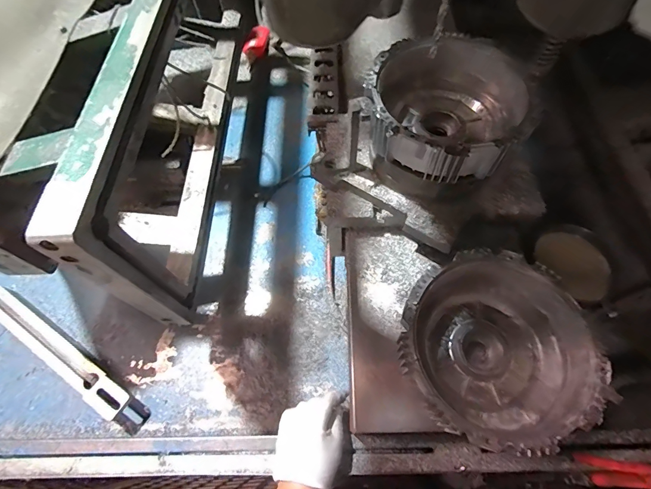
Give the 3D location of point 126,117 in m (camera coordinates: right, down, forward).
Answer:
(-0.208, -0.133, 0.374)

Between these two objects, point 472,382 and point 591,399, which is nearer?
point 591,399

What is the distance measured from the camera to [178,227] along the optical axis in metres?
0.554

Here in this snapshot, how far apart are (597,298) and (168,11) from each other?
74.8cm

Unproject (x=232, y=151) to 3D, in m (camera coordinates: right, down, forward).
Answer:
(-0.208, -0.209, 0.798)

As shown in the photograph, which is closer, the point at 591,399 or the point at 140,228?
the point at 591,399

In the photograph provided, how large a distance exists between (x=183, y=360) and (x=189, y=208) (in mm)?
255

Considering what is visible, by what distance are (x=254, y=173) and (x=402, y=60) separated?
0.421 meters

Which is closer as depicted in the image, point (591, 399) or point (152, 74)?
point (591, 399)

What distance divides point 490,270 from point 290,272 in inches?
14.53

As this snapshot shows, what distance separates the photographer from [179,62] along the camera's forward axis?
3.037ft

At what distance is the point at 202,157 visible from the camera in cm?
61.9

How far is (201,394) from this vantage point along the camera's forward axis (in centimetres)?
57.2

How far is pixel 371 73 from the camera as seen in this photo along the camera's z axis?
414mm

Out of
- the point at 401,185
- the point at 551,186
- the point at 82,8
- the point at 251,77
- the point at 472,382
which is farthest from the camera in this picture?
the point at 251,77

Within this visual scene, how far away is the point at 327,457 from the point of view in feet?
1.460

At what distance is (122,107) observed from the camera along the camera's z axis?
0.368 meters

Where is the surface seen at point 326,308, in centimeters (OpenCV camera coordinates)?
(0.3, 11.3, 62.9)

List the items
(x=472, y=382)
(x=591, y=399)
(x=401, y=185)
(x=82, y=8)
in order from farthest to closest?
(x=82, y=8)
(x=401, y=185)
(x=472, y=382)
(x=591, y=399)

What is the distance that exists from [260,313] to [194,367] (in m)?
0.136

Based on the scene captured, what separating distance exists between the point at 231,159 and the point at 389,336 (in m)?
0.539

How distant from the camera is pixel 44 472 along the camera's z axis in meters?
0.494

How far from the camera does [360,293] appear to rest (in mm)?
475
